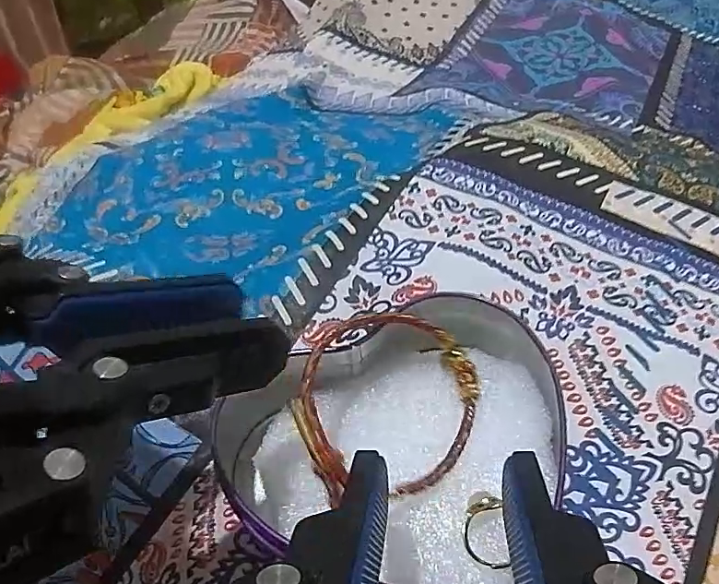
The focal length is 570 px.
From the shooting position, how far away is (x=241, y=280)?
0.791 ft

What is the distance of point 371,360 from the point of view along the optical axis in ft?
0.577

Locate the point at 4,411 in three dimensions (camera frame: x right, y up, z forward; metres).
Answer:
(-0.061, -0.019, 0.082)

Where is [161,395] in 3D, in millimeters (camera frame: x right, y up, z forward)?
(-40, -20, 108)

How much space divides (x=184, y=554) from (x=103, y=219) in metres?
0.196

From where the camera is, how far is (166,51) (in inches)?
39.89

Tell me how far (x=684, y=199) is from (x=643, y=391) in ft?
0.393

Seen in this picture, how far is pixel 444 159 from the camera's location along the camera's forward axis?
274mm

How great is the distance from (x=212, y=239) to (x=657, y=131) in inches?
13.18

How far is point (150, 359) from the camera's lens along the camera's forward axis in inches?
4.47

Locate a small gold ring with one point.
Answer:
[483, 538]

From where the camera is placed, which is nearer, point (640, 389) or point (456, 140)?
point (640, 389)

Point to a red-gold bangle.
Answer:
(322, 353)

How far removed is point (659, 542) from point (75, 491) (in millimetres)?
158

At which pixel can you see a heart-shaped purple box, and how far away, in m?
[552,395], 0.152 m

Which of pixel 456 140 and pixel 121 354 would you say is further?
pixel 456 140

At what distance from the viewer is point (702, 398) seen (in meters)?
0.179

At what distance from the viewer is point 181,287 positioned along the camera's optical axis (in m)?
0.143

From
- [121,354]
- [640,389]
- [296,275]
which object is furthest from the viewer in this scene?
[296,275]

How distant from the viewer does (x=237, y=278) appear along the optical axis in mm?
246
